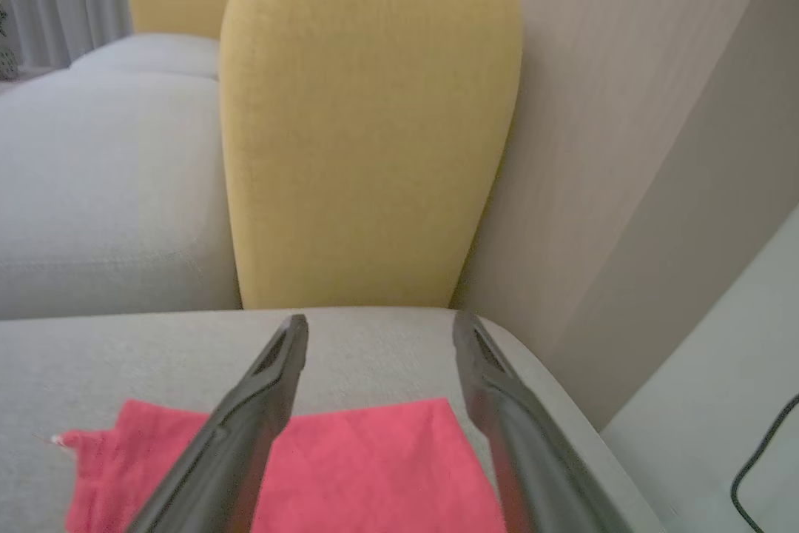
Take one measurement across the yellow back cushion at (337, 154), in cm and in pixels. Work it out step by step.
Physical size ~ 29.8 cm
Opposite edges: (223, 154), (502, 154)
Size in the image = 502 - 223 = 279 px
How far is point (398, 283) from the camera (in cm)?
48.0
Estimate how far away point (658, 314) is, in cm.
39.3
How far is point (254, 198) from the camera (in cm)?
37.9
